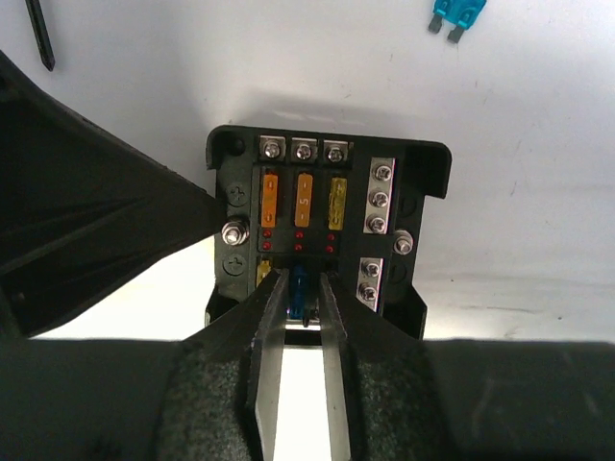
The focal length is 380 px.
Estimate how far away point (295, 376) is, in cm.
19.9
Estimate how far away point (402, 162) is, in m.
0.151
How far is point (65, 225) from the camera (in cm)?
11.0
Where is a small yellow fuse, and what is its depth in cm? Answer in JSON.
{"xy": [338, 182], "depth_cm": 14.4}
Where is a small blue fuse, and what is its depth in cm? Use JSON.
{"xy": [454, 14], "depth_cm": 15.7}
